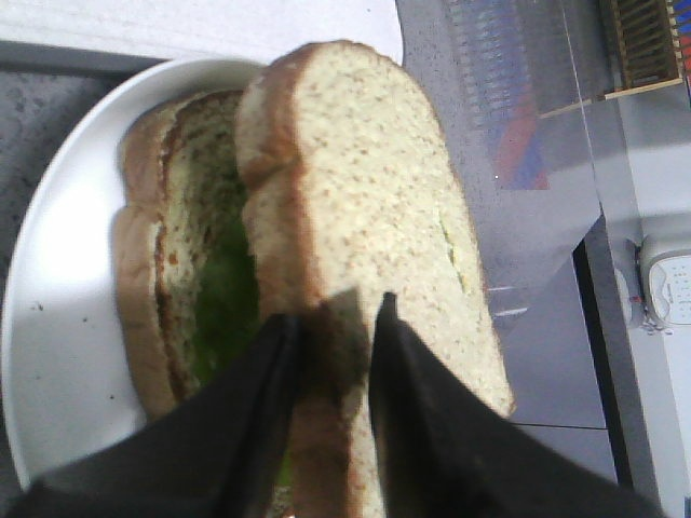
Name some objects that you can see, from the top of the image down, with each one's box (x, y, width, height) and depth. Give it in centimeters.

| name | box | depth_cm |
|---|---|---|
| white cutting board | [0, 0, 403, 63] | 21.5 |
| white plate | [1, 58, 258, 430] | 13.5 |

